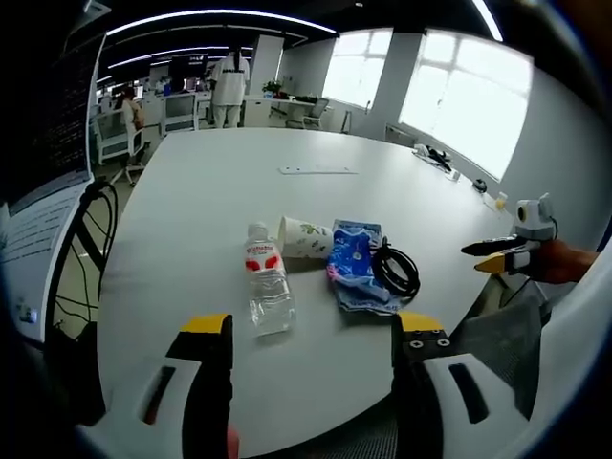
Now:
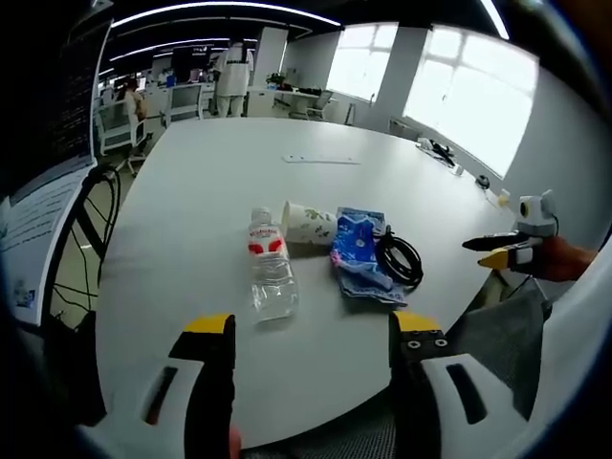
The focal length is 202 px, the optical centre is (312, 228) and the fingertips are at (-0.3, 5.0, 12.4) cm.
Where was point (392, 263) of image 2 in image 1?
[389, 275]
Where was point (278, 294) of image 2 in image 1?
[276, 309]
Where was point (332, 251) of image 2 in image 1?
[328, 264]
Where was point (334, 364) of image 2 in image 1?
[332, 376]
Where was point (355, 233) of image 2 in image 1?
[351, 246]
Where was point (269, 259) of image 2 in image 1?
[266, 276]
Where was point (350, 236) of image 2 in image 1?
[347, 249]
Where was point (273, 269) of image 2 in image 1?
[270, 285]
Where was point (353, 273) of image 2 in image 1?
[350, 286]
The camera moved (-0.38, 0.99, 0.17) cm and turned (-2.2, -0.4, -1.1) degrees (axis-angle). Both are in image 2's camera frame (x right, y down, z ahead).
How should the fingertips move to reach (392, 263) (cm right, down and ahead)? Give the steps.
Same point in image 1: (389, 275)
Lens distortion: small
With the camera's turn undone = (389, 275) rotated by (2.2, 0.4, 1.1) degrees = (389, 268)
Disparity in y = 268 - 263 = 5 px, too small to triangulate
Estimated depth ≈ 31.7 cm
Right of the camera ≈ 13.5 cm
Down from the camera ≈ 5.9 cm
Offset = (right, down, depth) - fingertips = (13.5, 5.9, 31.7) - (-0.3, 5.0, 12.4) = (13.8, 0.9, 19.3) cm
If I closed now, would that point be between the fingertips? no
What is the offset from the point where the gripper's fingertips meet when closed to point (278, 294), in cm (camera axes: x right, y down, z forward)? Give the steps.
Same point in image 1: (276, 309)
Lens distortion: small
With the camera's turn undone = (276, 309) rotated by (2.2, 0.4, 1.1) degrees = (277, 299)
Disparity in y = 299 - 294 = 5 px, too small to triangulate
Estimated depth ≈ 23.5 cm
Right of the camera ≈ -4.1 cm
Down from the camera ≈ 8.0 cm
Offset = (right, down, depth) - fingertips = (-4.1, 8.0, 23.5) - (-0.3, 5.0, 12.4) = (-3.8, 3.0, 11.1) cm
If I closed now, would that point be between the fingertips? no
